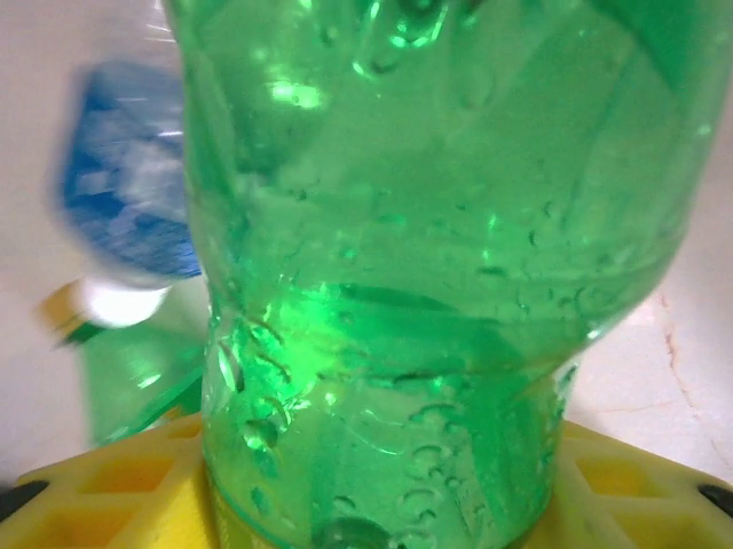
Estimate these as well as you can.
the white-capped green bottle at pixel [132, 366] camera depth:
174 millimetres
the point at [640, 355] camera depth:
164 millimetres
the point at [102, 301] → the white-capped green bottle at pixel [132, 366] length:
28 millimetres
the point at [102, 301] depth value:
166 millimetres
